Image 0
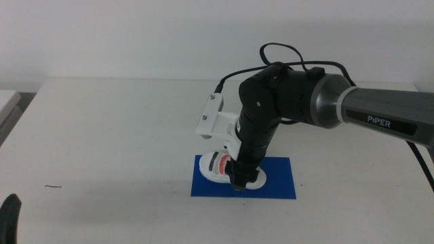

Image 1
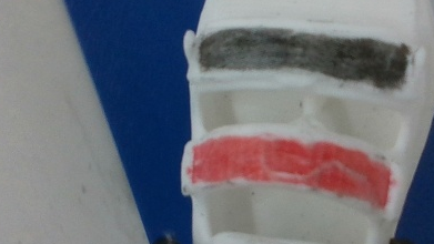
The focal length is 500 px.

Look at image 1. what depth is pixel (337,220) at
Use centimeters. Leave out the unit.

9.6

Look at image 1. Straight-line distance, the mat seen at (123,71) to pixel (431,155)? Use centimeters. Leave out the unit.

9.7

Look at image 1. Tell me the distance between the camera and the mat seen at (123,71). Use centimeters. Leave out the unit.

13.8

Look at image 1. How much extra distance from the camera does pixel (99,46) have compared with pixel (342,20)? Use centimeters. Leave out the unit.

4.0

